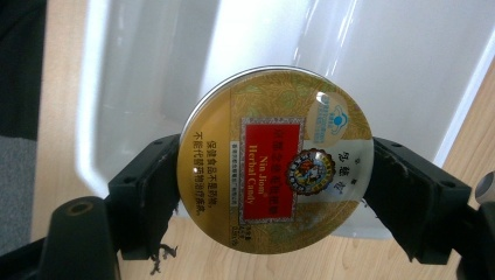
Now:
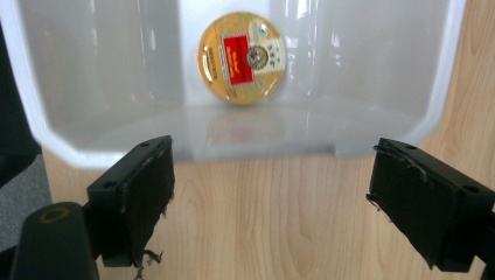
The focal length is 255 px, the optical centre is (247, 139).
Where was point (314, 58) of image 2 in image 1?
hidden
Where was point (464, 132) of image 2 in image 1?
hidden
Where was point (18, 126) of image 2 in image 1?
[11, 108]
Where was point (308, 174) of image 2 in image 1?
hidden
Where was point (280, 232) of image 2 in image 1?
[248, 262]
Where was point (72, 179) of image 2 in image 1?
[62, 178]
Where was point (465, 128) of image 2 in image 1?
hidden
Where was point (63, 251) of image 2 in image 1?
on the gripper
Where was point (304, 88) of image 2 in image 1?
hidden
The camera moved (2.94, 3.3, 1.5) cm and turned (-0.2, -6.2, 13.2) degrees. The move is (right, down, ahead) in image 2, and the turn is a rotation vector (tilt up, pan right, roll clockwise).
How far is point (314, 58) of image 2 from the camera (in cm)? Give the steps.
In image 1: hidden, so can't triangulate
Depth by eye ≈ 23.1 cm
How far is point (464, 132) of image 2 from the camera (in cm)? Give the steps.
In image 1: hidden, so can't triangulate
Depth by eye ≈ 27.6 cm
